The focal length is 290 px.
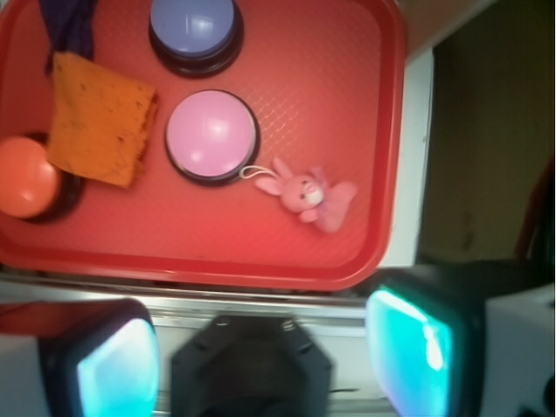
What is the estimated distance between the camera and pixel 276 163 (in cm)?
26.7

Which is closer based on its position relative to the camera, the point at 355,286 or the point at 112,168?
the point at 112,168

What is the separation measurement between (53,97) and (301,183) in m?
0.252

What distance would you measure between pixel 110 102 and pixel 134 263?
5.77 inches

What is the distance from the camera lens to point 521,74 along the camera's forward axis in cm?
21.5

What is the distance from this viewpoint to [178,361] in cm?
25.7

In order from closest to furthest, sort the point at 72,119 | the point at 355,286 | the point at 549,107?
the point at 549,107, the point at 72,119, the point at 355,286

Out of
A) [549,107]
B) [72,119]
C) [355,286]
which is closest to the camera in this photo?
[549,107]

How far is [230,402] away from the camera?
19.3 cm

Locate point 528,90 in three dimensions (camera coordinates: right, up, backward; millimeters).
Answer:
(219, 101, -211)

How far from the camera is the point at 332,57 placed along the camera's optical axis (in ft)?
0.894

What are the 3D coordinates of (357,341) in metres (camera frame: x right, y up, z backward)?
(0.093, -0.128, -0.280)

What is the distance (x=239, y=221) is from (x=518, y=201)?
9.90 inches

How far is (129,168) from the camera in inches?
9.68

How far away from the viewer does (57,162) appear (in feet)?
0.779

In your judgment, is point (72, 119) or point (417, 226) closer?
point (72, 119)

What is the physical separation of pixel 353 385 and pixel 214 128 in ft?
0.966

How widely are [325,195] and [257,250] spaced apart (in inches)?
3.35

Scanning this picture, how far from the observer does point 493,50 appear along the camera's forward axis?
0.788ft

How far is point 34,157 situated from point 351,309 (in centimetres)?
32.0

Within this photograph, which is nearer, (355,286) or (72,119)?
(72,119)

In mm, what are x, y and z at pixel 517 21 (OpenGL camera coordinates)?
(220, 166, -212)

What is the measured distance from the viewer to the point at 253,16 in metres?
0.265
